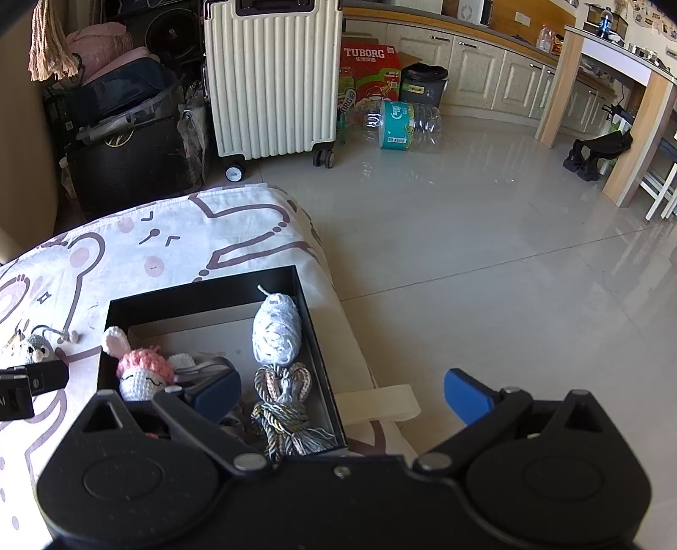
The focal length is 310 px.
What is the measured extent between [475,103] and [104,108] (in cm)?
163.7

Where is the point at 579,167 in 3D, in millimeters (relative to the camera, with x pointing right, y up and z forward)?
(1142, 615, 1128)

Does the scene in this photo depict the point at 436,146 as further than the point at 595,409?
Yes

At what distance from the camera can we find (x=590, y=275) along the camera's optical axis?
689 mm

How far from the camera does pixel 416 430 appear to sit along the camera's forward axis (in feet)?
1.424

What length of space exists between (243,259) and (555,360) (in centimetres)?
59.4

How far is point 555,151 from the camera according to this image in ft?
4.295

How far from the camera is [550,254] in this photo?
726mm

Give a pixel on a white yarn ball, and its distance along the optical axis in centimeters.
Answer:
(276, 330), 27.1 centimeters

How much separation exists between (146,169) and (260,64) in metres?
0.393

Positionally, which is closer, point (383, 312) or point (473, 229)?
point (383, 312)

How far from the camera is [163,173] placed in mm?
683

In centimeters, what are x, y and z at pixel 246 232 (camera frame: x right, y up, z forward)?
(-14.0, 8.7, 42.8)

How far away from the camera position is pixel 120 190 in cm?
64.5

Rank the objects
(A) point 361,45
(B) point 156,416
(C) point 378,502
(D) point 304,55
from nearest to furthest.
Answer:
1. (C) point 378,502
2. (B) point 156,416
3. (D) point 304,55
4. (A) point 361,45

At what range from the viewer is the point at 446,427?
0.440 meters

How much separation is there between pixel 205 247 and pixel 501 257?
2.100ft

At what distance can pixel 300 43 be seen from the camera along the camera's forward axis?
59.0 cm
